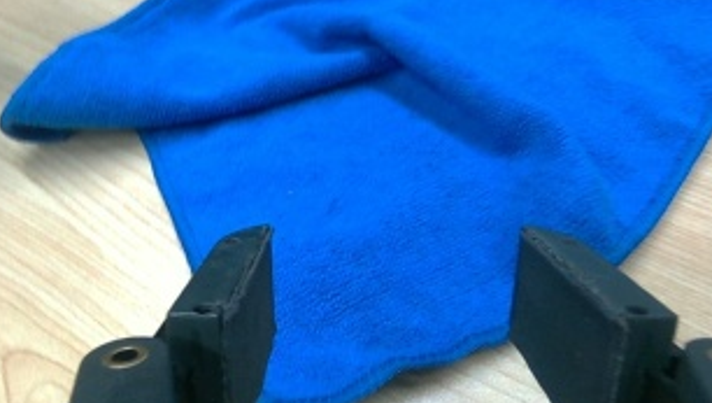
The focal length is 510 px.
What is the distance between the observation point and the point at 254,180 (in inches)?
8.16

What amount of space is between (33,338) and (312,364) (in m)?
0.102

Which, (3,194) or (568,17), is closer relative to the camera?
(3,194)

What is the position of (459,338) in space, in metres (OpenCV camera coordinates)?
(0.032, 0.042, 0.154)

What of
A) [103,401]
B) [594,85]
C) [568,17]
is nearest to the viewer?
[103,401]

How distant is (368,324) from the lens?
0.161 metres

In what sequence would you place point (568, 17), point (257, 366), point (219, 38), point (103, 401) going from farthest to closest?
1. point (219, 38)
2. point (568, 17)
3. point (257, 366)
4. point (103, 401)

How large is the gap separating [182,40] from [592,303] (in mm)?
265

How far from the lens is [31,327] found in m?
0.176

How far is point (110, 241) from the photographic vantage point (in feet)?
0.655

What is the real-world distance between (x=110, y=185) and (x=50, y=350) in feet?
0.259

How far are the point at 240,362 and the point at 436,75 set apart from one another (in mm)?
172

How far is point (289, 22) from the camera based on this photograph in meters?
0.283

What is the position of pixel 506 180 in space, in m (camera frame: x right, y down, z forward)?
(0.056, -0.008, 0.190)

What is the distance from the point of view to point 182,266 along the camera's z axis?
187 mm

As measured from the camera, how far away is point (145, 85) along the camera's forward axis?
0.769ft

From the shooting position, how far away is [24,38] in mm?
328

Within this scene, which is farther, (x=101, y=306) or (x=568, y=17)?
(x=568, y=17)

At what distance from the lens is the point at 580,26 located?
0.251m

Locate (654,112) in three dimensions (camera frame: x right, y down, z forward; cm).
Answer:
(12.1, -3.6, 20.7)

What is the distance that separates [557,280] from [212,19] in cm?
26.9

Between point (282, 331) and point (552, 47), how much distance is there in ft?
0.603

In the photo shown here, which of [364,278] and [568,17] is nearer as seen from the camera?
[364,278]
